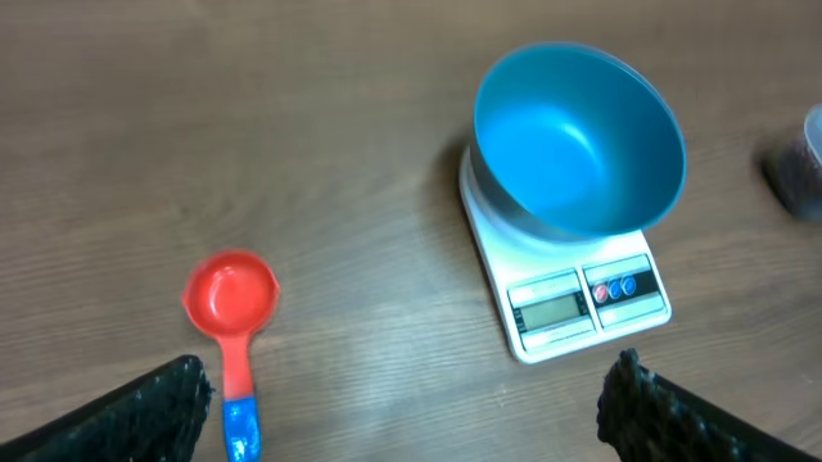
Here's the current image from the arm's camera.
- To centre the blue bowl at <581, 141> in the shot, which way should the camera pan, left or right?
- Right
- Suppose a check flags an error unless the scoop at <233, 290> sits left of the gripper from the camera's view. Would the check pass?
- Yes
